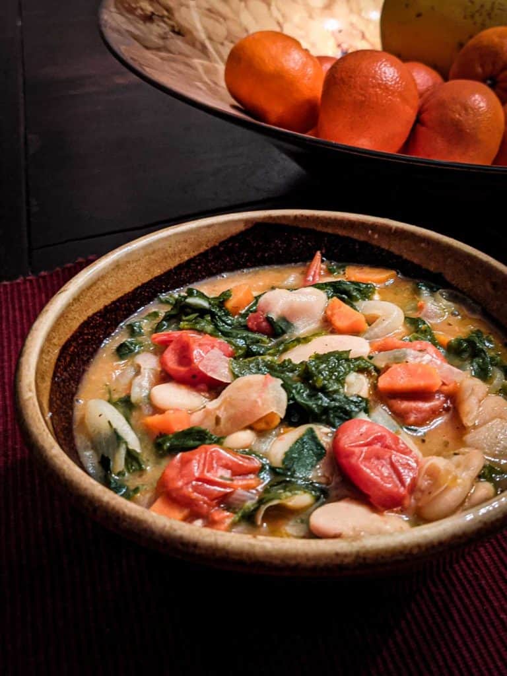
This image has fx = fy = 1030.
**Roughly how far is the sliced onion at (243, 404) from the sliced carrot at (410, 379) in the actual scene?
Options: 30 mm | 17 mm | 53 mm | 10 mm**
53 mm

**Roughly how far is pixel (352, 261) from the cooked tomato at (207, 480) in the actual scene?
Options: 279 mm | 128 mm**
128 mm

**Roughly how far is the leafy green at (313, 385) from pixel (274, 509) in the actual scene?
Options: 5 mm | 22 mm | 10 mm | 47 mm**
47 mm

